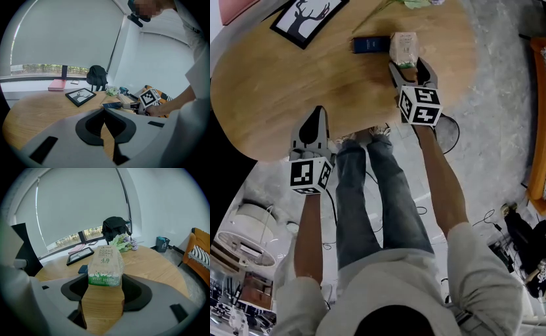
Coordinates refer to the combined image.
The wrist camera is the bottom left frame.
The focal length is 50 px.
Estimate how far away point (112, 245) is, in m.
0.128
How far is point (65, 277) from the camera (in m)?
0.190
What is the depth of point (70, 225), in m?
0.620
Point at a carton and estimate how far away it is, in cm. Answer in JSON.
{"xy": [106, 264], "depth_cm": 9.4}
